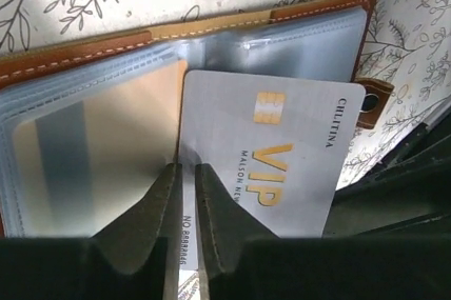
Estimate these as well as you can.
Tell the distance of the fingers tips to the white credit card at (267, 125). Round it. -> 3 centimetres.
